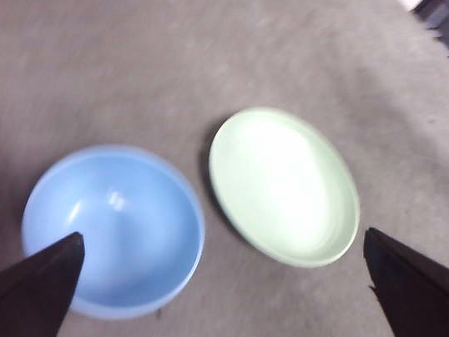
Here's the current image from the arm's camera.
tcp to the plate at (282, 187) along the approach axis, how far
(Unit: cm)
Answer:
30.6 centimeters
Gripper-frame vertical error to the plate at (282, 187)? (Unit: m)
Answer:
down by 0.131 meters
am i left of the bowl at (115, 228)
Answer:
no
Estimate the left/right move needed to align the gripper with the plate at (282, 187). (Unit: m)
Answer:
right by 0.067 meters
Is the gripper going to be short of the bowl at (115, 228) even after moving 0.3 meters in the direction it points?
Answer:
no
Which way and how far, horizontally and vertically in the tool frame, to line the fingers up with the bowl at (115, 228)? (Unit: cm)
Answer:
left by 9.9 centimeters, down by 11.4 centimeters
